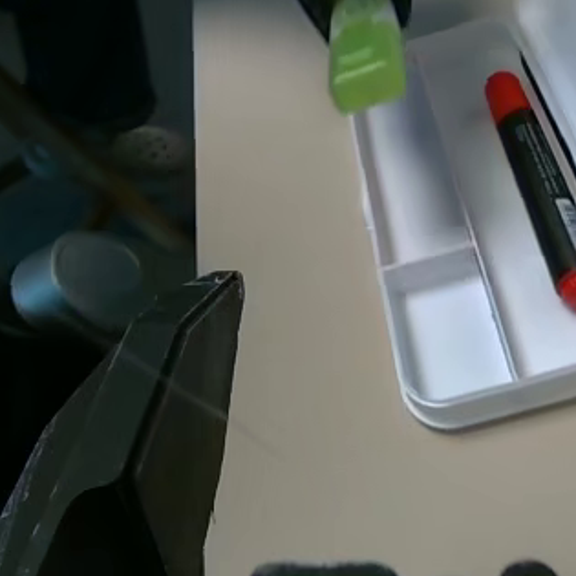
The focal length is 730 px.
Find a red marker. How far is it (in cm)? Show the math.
Position in the image: (544, 192)
Endpoints: (524, 199), (565, 184)
Size in pixels = √((565 − 524)² + (199 − 184)²) = 44 px
Real size ≈ 1.6 cm
Distance from the camera = focal length × real size / size in pixels = 730 × 1.6 / 44 = 26.5 cm
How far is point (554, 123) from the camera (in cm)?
32.0
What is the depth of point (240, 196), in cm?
34.9
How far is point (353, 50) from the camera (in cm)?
24.7
